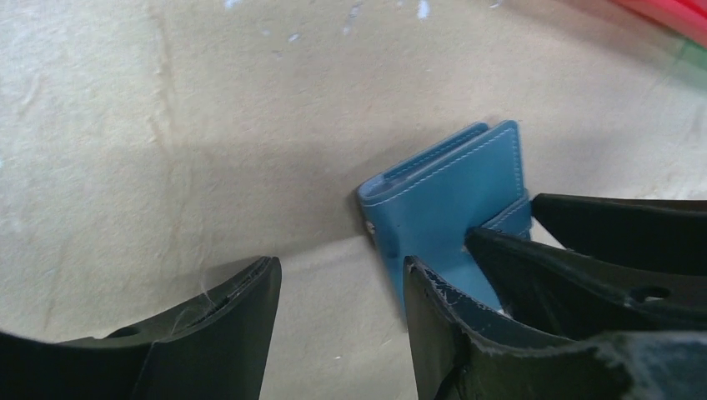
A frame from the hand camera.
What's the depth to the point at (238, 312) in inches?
3.7 inches
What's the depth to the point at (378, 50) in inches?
5.4 inches
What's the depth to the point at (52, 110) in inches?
4.1 inches
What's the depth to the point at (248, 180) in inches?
5.3 inches
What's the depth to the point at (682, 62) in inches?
8.6 inches
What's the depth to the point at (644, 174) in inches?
9.8 inches
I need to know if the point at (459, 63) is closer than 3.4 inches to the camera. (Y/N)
N
